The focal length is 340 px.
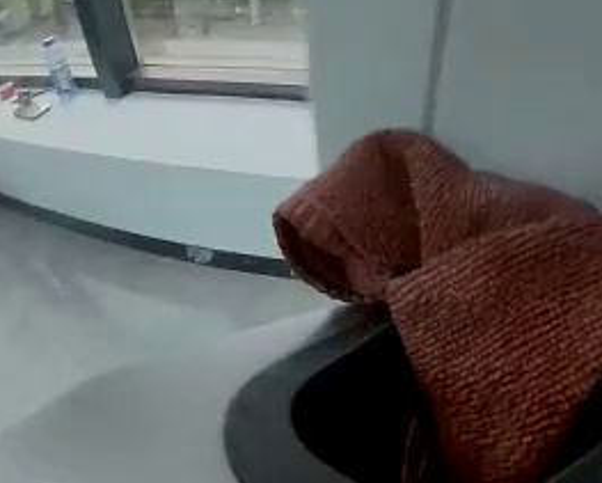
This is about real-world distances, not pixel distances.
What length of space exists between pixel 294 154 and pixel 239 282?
46.4 cm

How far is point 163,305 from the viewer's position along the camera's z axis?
1088 mm

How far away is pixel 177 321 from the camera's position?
3.451 ft

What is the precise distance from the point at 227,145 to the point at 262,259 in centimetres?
34.0

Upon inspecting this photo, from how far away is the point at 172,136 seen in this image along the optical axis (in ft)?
2.88

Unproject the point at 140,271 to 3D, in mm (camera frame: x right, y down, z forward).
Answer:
(-501, 106, 1164)

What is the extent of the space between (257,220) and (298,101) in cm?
32.3

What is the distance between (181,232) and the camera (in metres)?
1.01

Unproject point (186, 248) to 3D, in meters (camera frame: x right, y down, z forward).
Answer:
(-0.334, 0.027, 1.093)

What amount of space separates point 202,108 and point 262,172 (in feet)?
1.07

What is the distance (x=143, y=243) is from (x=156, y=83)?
1.575 ft

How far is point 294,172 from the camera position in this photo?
29.22 inches

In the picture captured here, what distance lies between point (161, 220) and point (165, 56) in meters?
0.48

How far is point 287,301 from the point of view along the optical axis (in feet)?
3.37

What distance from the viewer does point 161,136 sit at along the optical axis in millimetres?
886

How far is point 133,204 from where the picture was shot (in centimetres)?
98.6

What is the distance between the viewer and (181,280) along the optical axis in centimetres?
112.4

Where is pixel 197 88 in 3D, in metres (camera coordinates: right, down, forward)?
(-0.314, -0.411, 0.964)
